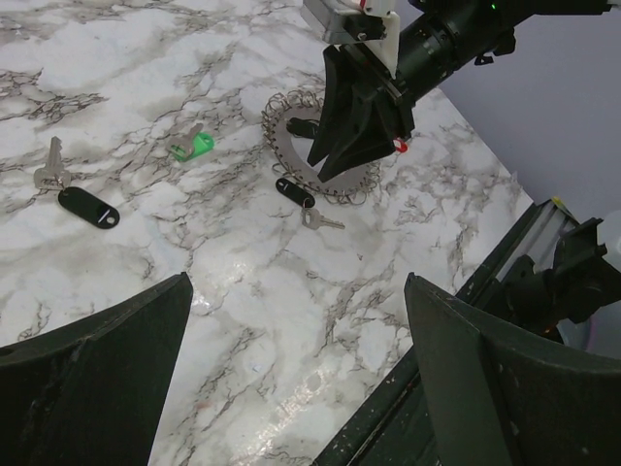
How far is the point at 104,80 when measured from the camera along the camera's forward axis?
1.222 feet

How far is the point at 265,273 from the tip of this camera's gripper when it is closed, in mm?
215

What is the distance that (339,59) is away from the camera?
0.31 m

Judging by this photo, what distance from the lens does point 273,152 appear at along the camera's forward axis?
433 mm

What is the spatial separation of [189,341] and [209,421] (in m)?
0.06

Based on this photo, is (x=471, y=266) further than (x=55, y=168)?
Yes

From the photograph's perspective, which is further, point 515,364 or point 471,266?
point 471,266

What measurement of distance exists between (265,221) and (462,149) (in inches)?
16.21

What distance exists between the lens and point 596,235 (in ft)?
1.32

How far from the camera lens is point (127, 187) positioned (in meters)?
0.33

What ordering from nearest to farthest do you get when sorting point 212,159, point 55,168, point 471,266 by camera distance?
point 55,168 → point 212,159 → point 471,266

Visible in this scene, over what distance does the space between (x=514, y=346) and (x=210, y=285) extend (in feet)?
0.93

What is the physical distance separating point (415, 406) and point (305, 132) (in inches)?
12.94

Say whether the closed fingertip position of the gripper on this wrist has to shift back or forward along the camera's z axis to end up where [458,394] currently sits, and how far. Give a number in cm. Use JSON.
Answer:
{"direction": "back", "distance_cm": 5.1}

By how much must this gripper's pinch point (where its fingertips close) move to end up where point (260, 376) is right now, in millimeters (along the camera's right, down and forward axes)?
(-37, 97, 166)

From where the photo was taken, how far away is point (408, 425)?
14.20 inches

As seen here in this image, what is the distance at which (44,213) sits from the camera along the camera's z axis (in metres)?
0.29

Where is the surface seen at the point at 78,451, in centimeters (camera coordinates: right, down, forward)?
(-5.0, 4.6, 8.0)

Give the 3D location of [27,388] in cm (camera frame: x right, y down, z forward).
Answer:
(-5.0, 2.6, 6.5)

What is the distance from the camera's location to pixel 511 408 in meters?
0.07

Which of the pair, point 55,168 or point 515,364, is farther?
point 55,168

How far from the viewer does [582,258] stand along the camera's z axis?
0.39 metres

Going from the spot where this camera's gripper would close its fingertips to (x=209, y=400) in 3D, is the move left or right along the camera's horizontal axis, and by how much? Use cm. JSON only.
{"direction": "left", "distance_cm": 7.3}

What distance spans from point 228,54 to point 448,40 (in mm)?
279

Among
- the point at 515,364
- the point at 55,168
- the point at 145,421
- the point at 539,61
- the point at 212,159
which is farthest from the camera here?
the point at 539,61

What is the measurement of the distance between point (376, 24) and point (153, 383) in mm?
253

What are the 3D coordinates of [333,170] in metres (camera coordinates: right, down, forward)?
(0.020, -0.066, 0.375)
